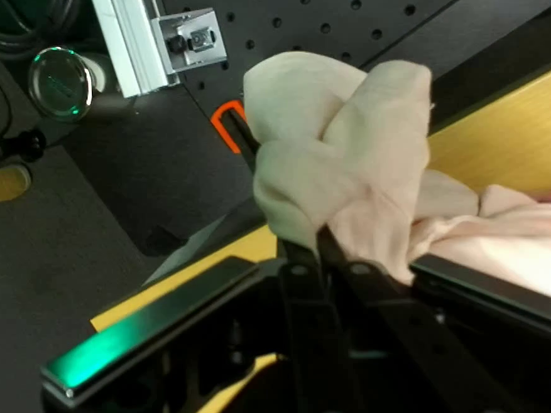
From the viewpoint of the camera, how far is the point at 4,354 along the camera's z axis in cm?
155.3

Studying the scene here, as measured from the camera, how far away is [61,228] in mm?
1344

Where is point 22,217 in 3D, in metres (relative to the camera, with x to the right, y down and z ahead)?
(-0.783, 0.034, 1.360)

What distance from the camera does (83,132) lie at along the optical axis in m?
0.41

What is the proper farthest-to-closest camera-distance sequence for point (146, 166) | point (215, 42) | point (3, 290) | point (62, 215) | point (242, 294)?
point (3, 290)
point (62, 215)
point (146, 166)
point (215, 42)
point (242, 294)

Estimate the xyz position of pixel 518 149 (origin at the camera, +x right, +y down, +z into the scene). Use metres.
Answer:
(0.173, -0.041, 0.352)

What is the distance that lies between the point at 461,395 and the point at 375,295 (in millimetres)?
36

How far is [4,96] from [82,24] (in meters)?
1.08

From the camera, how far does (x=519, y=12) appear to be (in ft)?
1.07

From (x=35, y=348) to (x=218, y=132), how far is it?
1.48 meters

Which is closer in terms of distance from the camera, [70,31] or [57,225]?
[70,31]

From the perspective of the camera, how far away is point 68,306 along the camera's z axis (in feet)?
4.68

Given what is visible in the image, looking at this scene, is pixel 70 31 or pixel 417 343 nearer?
pixel 417 343

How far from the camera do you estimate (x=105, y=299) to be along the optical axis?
1389mm

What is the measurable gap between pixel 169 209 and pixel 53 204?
106.6 centimetres

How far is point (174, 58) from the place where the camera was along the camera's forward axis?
0.36 metres

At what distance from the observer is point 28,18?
14.92 inches

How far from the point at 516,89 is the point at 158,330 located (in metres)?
0.33

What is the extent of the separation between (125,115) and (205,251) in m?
0.15

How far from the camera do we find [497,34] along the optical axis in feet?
1.08

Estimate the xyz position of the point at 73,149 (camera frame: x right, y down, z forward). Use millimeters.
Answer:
(-191, -55, 421)

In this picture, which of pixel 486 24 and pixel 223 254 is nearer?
pixel 486 24

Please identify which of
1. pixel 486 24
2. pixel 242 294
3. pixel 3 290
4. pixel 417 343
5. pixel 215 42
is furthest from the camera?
pixel 3 290
